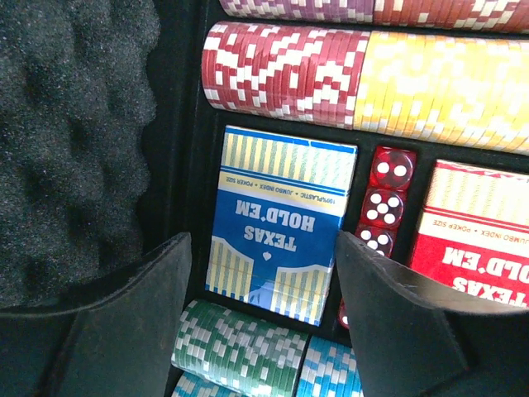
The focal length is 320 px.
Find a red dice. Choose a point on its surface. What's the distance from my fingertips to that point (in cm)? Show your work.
Where the fingertips would meet: pixel (263, 239), depth ≈ 14.9 cm
Red dice: pixel (393, 165), depth ≈ 14.0 cm
Forward = object depth - fingertip depth = 14.0 - 14.9 = -0.9 cm
Right of the fingertips ≈ 5.7 cm
Down from the fingertips ≈ -3.3 cm
Distance = √(forward² + right² + down²) = √((-0.9)² + 5.7² + (-3.3)²) = 6.6 cm
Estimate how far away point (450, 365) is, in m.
0.060
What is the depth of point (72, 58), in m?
0.115
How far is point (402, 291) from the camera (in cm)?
7.9
